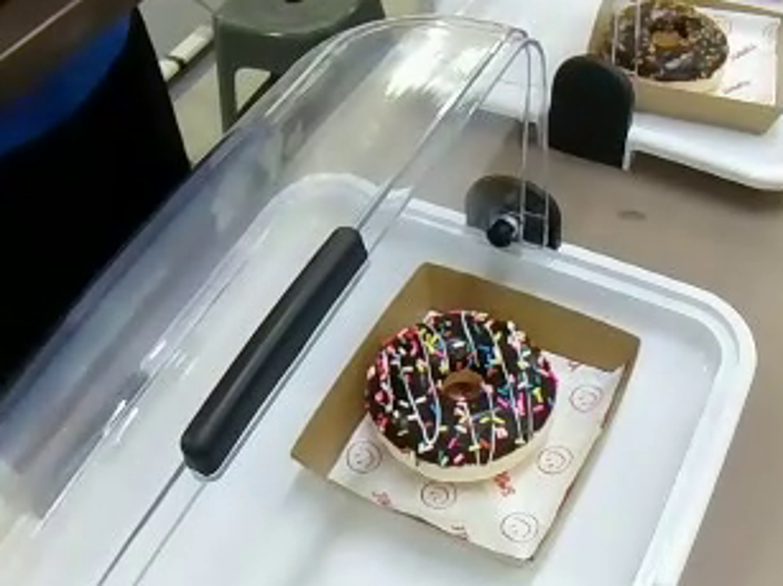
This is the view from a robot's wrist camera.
- Tell me the width of the donut at pixel 460,388 in the real world. [centimetres]
- 9.2cm, roughly.
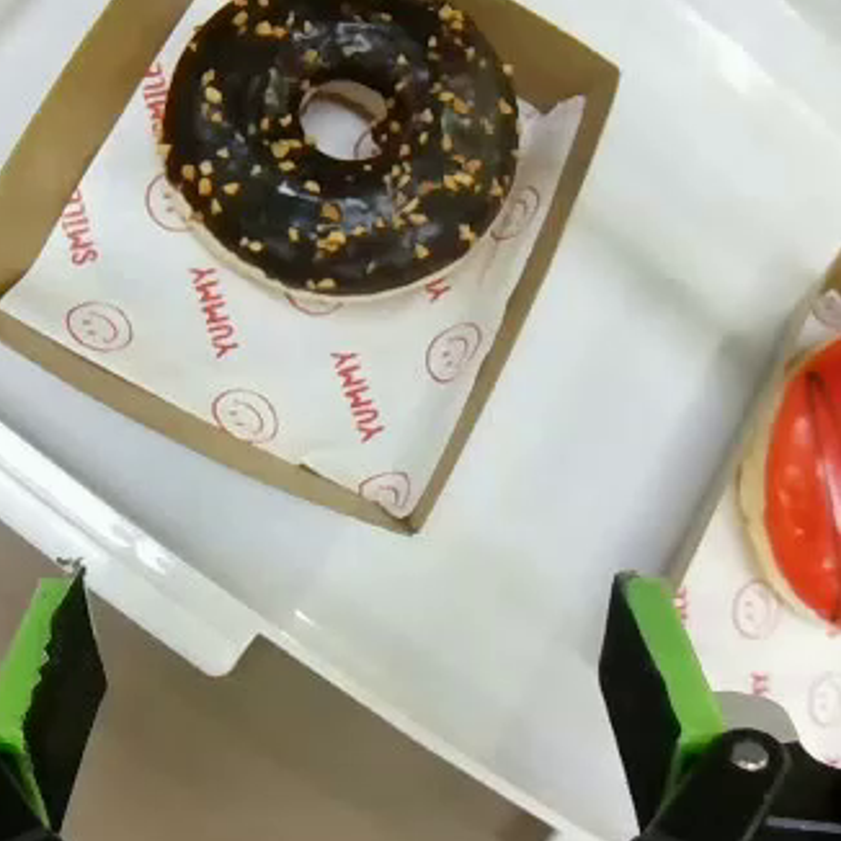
- Tell me the width of the dark chocolate donut at pixel 321,223 in the real world. [centimetres]
- 8.9cm, roughly.
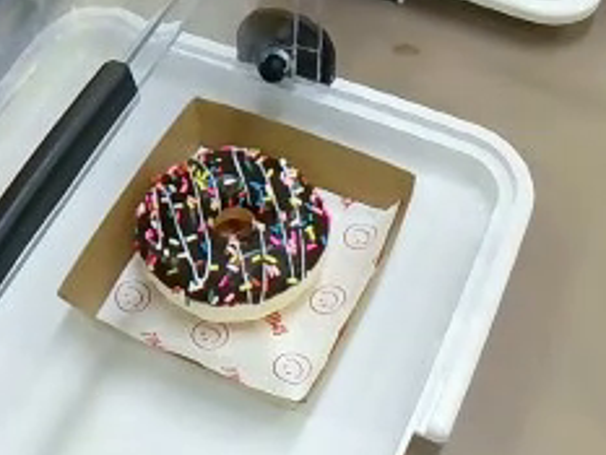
- Tell me the width of the sprinkled chocolate-iced donut at pixel 230,227 in the real world. [centimetres]
- 9.1cm, roughly.
